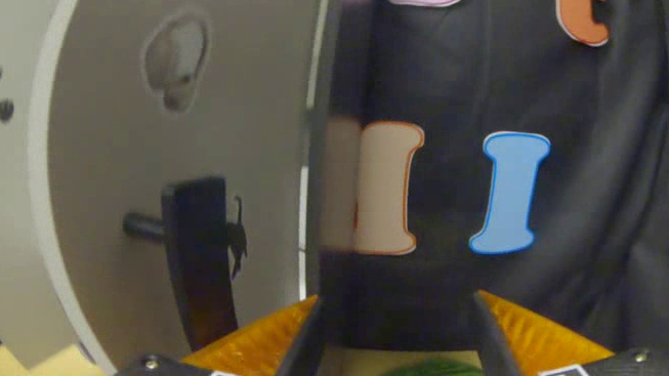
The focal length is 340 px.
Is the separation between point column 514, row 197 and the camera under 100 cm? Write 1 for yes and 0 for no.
1

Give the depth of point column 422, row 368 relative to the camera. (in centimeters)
Approximately 58.3 cm

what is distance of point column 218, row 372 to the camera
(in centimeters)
Approximately 7.9 cm

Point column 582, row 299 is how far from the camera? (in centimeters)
Approximately 66.6 cm

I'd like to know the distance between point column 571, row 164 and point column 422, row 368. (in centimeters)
Approximately 61.1 cm

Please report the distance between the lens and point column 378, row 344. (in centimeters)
Approximately 78.9 cm

